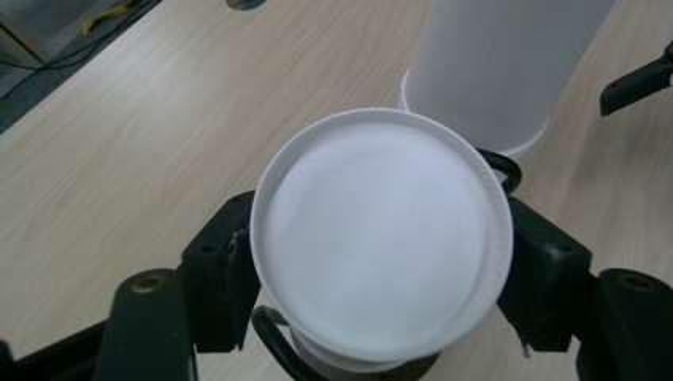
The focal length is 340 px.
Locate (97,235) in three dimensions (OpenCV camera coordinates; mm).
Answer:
(-189, 37, 271)

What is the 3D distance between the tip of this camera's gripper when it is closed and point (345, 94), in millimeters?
227

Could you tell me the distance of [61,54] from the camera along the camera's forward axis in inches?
51.54

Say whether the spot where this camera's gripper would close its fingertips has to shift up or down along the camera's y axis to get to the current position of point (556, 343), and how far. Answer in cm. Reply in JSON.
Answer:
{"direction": "down", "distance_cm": 2.6}

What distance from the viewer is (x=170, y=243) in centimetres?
26.6

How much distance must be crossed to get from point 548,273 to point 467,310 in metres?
0.018

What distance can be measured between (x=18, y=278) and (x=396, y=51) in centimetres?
37.2

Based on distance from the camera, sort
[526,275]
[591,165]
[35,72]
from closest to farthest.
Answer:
1. [526,275]
2. [591,165]
3. [35,72]

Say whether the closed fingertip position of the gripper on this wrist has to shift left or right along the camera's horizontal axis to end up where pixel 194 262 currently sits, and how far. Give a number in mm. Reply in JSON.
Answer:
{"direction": "left", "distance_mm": 39}

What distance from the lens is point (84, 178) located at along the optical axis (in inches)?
11.59

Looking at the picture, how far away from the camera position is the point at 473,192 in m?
0.077

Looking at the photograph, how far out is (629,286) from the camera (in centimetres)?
6.2

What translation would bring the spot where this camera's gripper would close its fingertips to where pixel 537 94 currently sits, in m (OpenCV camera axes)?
(0.067, -0.044, 0.019)

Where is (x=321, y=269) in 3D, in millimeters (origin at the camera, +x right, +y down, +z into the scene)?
(-3, 17, 73)

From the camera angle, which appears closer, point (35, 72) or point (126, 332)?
point (126, 332)

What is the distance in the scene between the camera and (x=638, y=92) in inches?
8.63

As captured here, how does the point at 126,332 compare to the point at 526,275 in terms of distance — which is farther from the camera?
the point at 526,275

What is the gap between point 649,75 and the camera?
0.210 meters

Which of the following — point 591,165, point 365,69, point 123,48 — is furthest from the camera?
point 123,48

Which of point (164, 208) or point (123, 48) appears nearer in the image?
point (164, 208)

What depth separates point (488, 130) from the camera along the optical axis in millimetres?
148

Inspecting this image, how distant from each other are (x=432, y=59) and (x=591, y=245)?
0.669 feet

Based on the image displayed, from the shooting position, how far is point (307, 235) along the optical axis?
7.6 centimetres

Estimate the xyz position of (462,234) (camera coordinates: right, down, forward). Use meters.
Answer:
(0.028, 0.010, 0.075)

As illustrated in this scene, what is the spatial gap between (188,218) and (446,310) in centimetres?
24.8

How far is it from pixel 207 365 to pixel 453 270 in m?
0.216

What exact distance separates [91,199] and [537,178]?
366 mm
